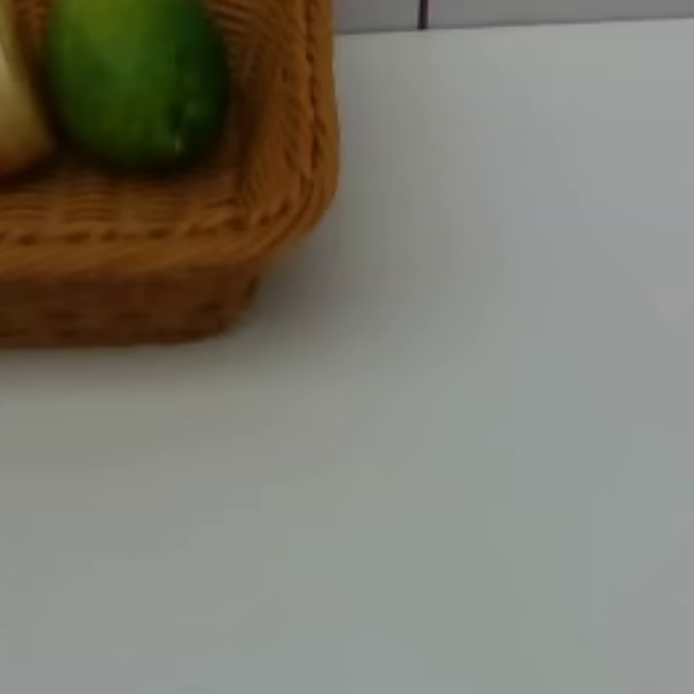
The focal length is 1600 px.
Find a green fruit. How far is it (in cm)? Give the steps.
Pixel: (136, 54)
Endpoints: (46, 67), (227, 67)
Span in pixels = 227 - 46 = 181 px
Physical span: about 6.1 cm
Depth = focal length * physical span / span in pixels = 1600 * 6.1 / 181 = 53.9 cm
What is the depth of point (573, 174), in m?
0.559
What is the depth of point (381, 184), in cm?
56.4
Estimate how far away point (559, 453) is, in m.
0.468
